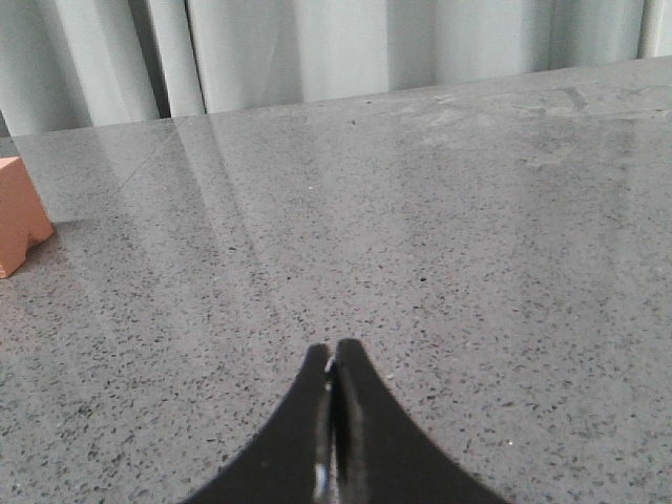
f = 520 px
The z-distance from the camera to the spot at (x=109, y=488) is 18.5 cm.
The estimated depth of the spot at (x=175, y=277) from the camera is 30.8 cm.
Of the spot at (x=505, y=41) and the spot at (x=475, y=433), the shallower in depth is the spot at (x=475, y=433).
